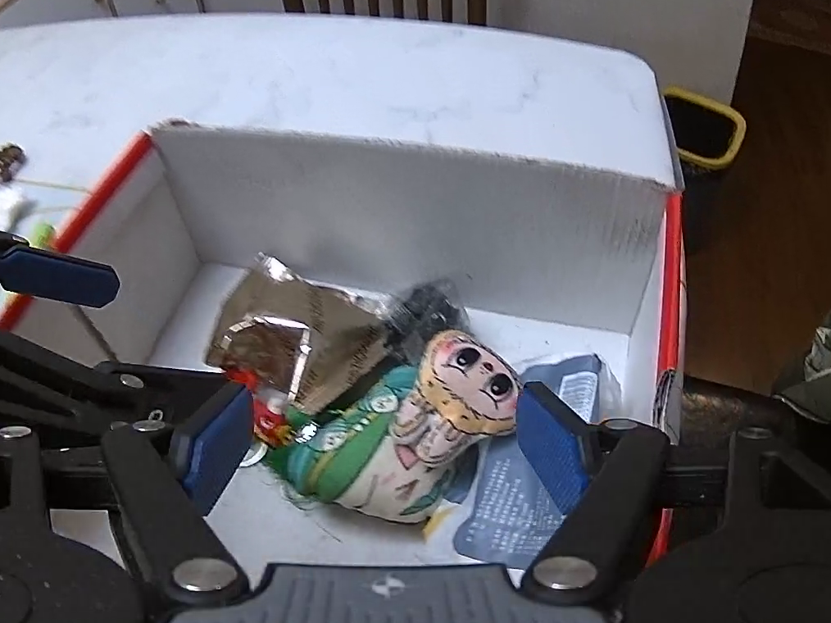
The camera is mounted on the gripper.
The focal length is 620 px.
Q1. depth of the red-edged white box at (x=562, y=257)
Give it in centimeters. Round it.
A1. 30 cm

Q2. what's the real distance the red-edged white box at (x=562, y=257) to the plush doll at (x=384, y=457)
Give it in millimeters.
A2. 130 mm

